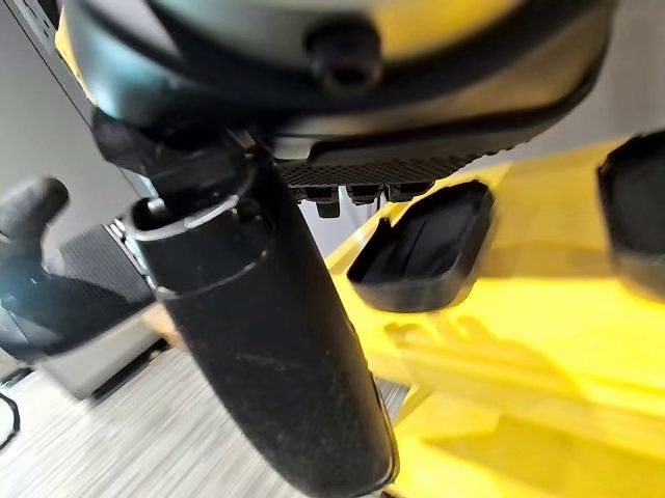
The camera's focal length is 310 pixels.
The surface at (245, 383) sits 6.8 centimeters from the camera.
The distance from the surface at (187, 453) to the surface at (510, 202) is 129.5 centimeters.
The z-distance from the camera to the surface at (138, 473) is 114.4 centimeters.
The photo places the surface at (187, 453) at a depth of 112.9 centimeters.
